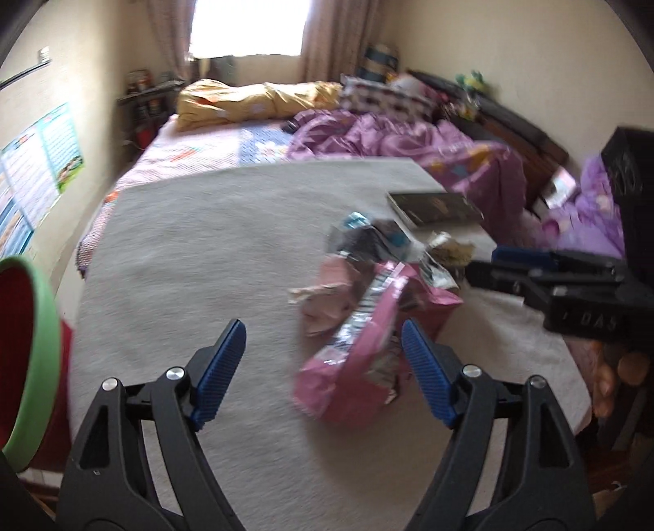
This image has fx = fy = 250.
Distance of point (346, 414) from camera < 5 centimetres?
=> Nope.
